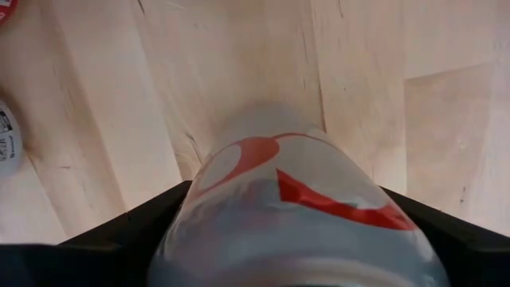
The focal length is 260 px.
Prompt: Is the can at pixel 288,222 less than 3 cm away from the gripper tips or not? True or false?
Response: False.

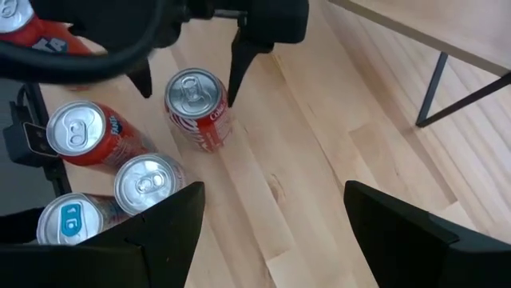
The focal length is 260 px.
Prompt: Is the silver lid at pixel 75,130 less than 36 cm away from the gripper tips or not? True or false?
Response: True.

